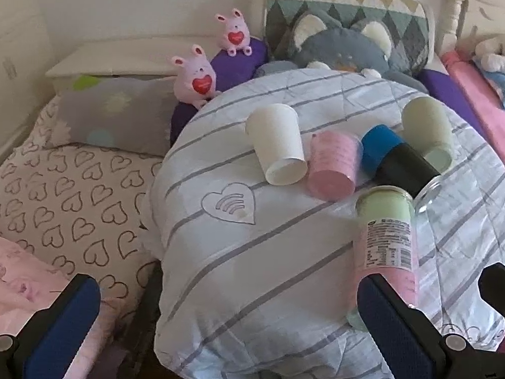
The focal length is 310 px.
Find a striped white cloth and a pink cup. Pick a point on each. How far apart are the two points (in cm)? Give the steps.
Striped white cloth: pixel (257, 259), depth ≈ 31.0 cm
Pink cup: pixel (336, 152), depth ≈ 33.8 cm
Difference in the image plane ≈ 14.6 cm
Depth difference = 33.8 - 31.0 = 2.8 cm
Straight-line distance = √(difference in the image plane² + depth difference²) = √(14.6² + 2.8²) = 14.9 cm
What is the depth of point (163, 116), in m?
1.038
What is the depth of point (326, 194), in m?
0.351
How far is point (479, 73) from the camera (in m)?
0.909
